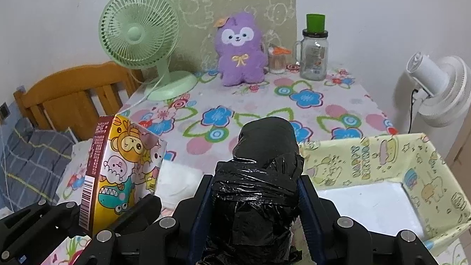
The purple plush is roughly 0.127m across.
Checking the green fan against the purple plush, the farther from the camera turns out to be the purple plush.
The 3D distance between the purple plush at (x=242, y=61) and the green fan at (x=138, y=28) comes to 0.288m.
